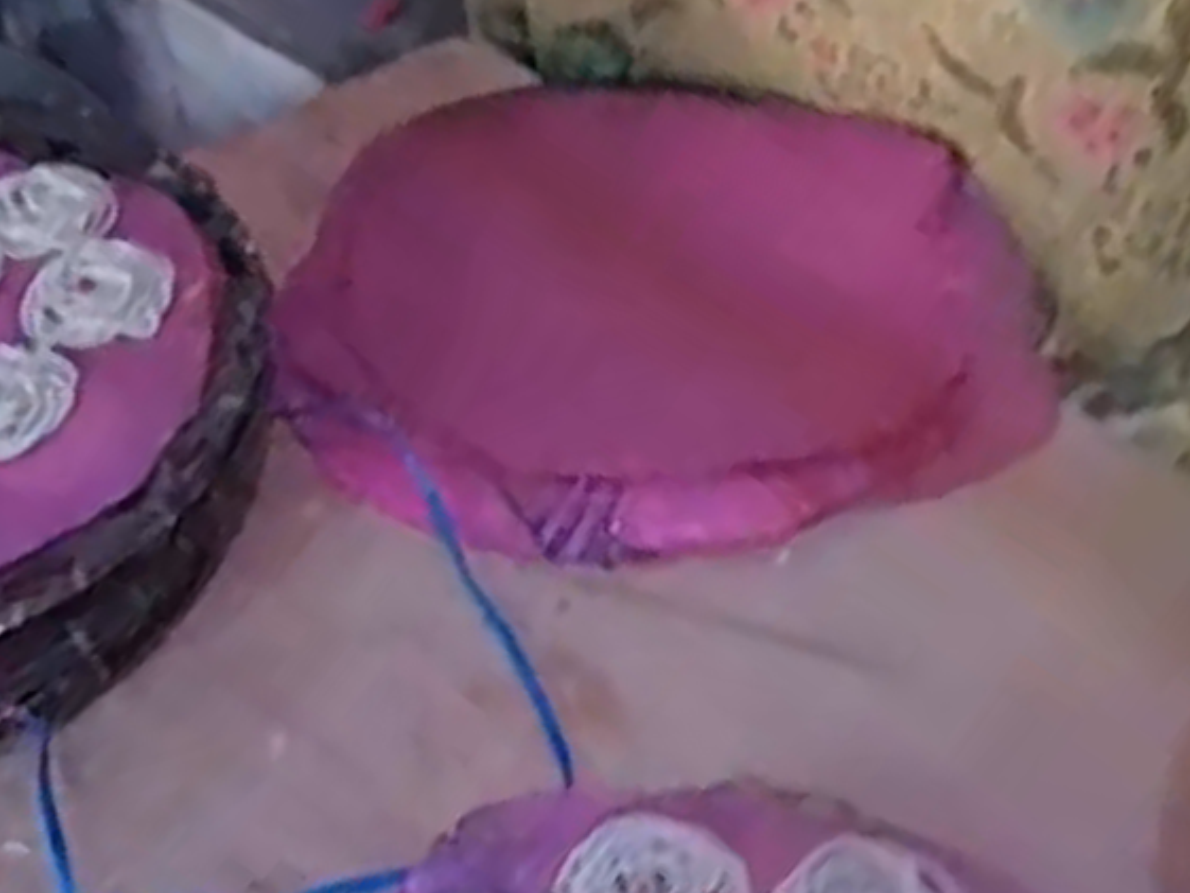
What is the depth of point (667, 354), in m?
0.872
